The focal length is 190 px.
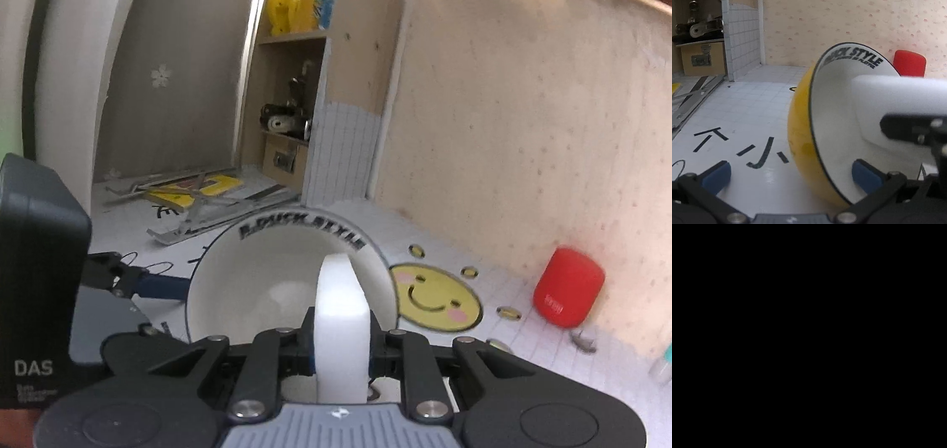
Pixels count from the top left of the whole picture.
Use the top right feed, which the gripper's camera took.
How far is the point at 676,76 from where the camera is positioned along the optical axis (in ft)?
1.250

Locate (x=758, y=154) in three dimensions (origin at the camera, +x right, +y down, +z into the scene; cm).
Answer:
(-4.8, 4.0, 17.0)

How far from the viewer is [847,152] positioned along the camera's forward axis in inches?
5.19

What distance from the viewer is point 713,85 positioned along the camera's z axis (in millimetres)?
305

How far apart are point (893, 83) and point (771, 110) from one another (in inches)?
6.77

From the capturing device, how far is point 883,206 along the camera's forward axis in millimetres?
65

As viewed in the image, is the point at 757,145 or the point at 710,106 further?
the point at 710,106

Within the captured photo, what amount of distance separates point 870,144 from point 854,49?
0.073 m

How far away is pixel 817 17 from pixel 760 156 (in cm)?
34.4

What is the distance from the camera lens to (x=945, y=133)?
69 millimetres

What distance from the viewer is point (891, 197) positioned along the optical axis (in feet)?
0.228

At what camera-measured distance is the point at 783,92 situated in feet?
0.997

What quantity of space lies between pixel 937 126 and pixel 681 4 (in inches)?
21.79

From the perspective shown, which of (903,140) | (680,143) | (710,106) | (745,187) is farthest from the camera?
(710,106)

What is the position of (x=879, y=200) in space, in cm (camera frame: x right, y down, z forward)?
(3.0, 3.6, 6.6)

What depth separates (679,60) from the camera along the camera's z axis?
0.388 meters

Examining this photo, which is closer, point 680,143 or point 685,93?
point 680,143
